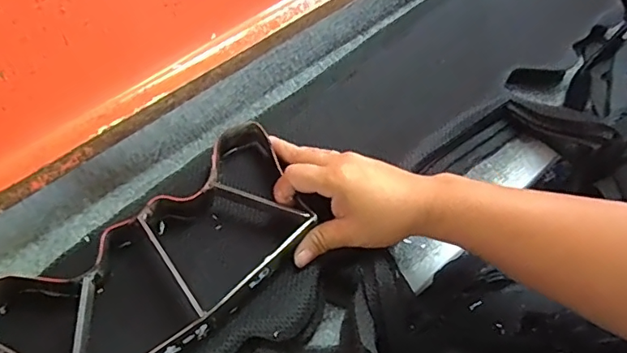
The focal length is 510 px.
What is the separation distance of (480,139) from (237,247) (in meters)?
0.276

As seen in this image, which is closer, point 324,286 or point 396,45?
point 324,286

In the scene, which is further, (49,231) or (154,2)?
(49,231)

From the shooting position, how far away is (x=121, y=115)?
444 millimetres

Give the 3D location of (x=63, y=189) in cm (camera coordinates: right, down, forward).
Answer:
(-24.6, 1.3, 49.4)

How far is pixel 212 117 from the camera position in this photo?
55.5 cm

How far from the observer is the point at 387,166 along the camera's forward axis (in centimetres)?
41.7

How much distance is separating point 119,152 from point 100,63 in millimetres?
126

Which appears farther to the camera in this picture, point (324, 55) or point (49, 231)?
point (324, 55)

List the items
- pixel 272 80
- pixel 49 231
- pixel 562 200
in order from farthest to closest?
pixel 272 80 > pixel 49 231 > pixel 562 200

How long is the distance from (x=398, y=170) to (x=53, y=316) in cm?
30.6

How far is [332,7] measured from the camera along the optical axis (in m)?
0.551

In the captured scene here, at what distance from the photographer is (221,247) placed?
0.437 metres

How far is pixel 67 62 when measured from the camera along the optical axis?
15.42 inches

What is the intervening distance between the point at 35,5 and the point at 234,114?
0.240 m

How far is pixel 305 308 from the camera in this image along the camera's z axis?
406 mm

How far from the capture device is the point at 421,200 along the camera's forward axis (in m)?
0.391

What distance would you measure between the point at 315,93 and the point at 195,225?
0.194 m

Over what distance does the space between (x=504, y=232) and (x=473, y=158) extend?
6.54 inches

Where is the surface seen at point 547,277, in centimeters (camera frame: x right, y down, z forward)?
(16.9, 7.3, 37.0)

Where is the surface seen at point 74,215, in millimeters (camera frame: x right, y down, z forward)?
(-228, 37, 477)

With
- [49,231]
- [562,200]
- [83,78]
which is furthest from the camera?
[49,231]

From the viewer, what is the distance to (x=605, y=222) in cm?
34.4
